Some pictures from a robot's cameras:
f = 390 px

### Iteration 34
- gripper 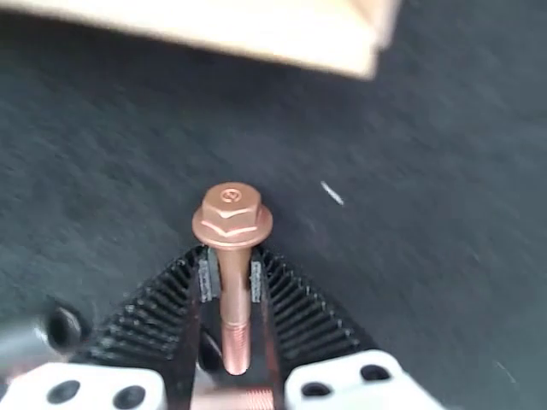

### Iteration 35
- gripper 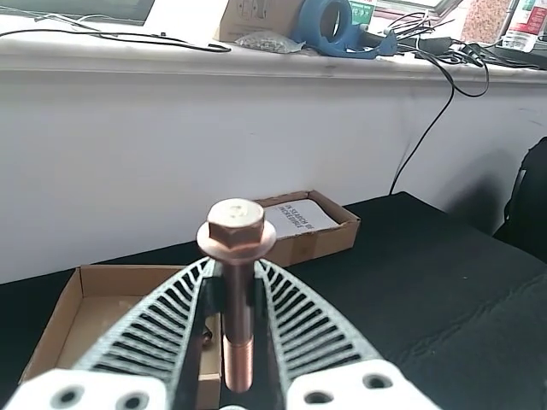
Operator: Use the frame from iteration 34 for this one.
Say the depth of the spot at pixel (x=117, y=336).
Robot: Roughly 8.7 cm
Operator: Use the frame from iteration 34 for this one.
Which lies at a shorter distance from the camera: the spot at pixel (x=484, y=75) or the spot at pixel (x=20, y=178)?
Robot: The spot at pixel (x=484, y=75)
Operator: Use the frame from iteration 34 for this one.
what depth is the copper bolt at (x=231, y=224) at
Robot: Roughly 11.3 cm
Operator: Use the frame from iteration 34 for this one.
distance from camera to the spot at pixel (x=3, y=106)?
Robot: Roughly 12.1 cm
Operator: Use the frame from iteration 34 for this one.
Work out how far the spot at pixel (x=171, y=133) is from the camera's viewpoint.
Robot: Roughly 12.2 cm
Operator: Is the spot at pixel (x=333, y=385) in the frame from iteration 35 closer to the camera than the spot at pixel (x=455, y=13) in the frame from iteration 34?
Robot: Yes
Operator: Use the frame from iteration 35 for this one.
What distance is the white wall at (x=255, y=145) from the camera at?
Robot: Roughly 69.2 cm
